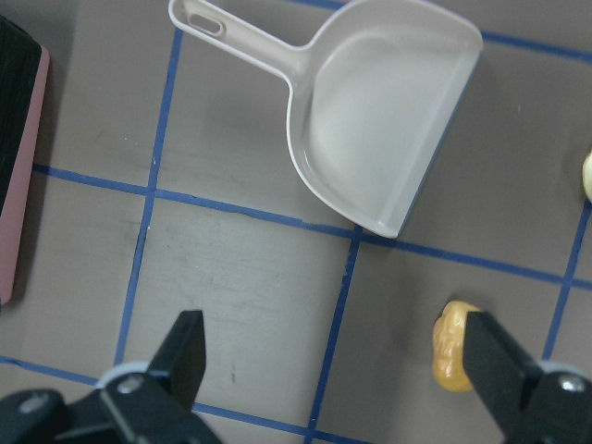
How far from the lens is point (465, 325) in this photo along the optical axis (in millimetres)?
147

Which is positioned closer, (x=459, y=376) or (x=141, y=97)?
(x=459, y=376)

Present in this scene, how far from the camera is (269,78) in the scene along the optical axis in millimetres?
476

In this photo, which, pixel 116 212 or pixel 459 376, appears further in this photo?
pixel 116 212

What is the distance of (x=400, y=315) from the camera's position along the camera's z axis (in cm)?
47.5

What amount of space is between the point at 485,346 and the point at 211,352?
0.399 metres

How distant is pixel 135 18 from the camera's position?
1.562 feet

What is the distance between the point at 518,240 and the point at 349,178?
0.199 metres

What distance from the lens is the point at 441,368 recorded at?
1.468 feet

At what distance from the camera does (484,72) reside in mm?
471

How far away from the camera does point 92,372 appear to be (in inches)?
19.15

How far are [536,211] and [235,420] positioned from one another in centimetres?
40.9

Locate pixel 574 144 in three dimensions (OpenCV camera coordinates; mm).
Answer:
(303, -84, 470)

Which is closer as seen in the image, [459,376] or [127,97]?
[459,376]

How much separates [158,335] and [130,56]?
314mm

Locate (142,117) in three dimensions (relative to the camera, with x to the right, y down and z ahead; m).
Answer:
(-0.175, -0.115, 0.478)

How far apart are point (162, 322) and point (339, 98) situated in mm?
320

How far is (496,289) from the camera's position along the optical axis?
0.473 meters

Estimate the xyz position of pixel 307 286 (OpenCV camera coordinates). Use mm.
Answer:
(8, 73, 478)

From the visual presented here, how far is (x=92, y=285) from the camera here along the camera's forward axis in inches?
19.00

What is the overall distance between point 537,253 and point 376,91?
0.829ft
